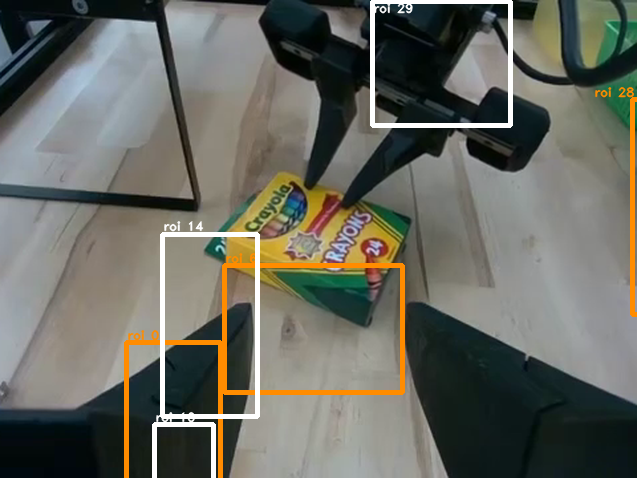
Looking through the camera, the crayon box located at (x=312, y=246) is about 10 inches away.
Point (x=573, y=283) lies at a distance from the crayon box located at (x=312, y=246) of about 7 inches.
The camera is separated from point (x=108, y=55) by 17 inches.
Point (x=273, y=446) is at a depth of 8 inches.
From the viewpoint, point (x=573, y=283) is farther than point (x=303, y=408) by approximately 3 inches.
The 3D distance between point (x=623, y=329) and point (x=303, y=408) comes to 8 inches.
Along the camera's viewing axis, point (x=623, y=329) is 10 inches out.
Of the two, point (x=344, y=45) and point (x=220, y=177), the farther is point (x=220, y=177).
